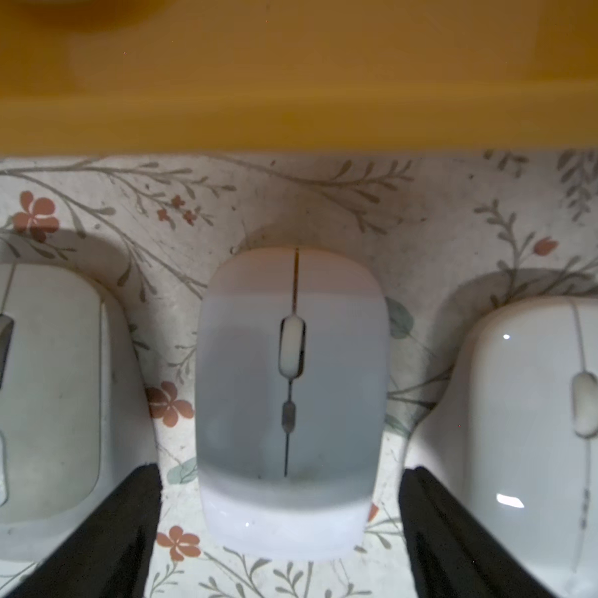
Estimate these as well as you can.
The glossy white mouse at (293, 325) lies ahead of the gripper tips, along the gripper axis, by 17mm.
Seen from the hand camera, aiming at the glossy white mouse at (293, 325) calls for a shift up.
Centering the tool tip on the glossy white mouse at (293, 325) calls for a sideways translation of 2mm right.
